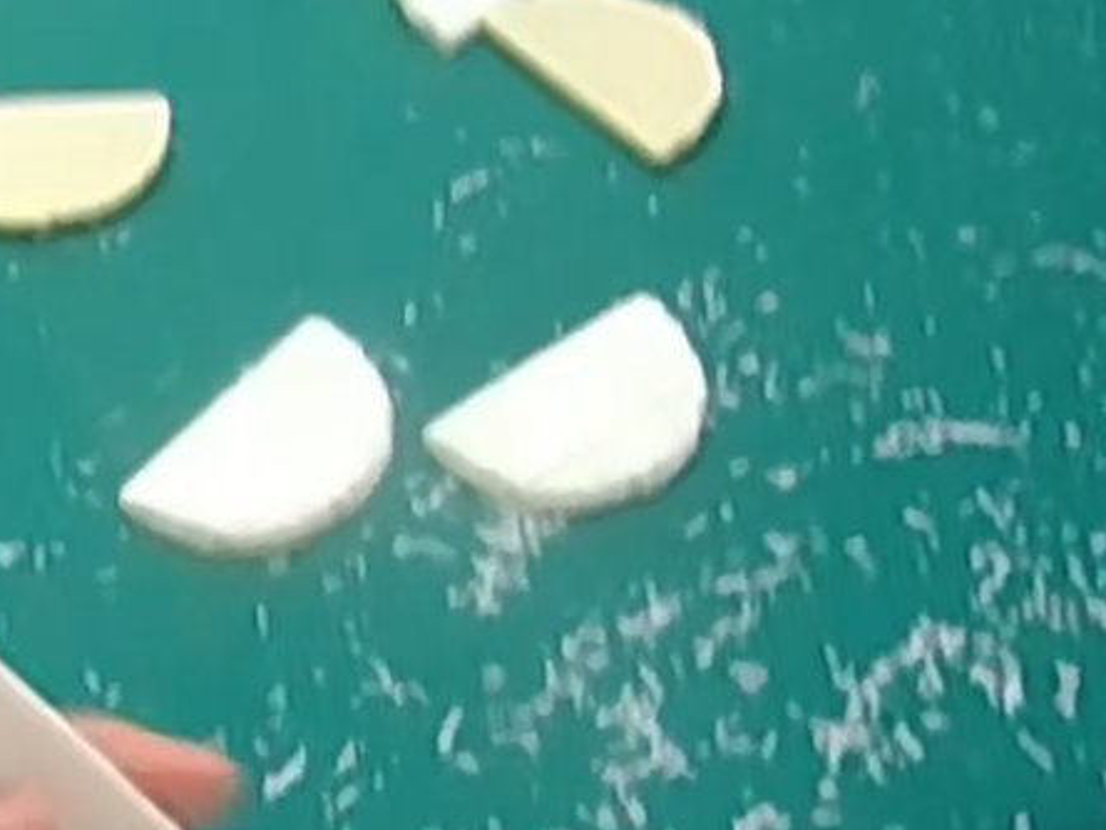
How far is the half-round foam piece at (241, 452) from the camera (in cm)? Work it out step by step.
Opposite edges: (156, 535), (360, 344)
Physical size: about 6.6 cm
Apparent size = sqrt((360 - 156)^2 + (535 - 344)^2) = 279 px
Focal length: about 1950 px
Depth = focal length * physical size / apparent size = 1950 * 6.6 / 279 = 46.1 cm
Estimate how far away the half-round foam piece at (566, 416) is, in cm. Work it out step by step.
Opposite edges: (445, 469), (682, 325)
Physical size: about 6.7 cm
Apparent size = sqrt((682 - 445)^2 + (469 - 325)^2) = 277 px
Depth = focal length * physical size / apparent size = 1950 * 6.7 / 277 = 47.2 cm
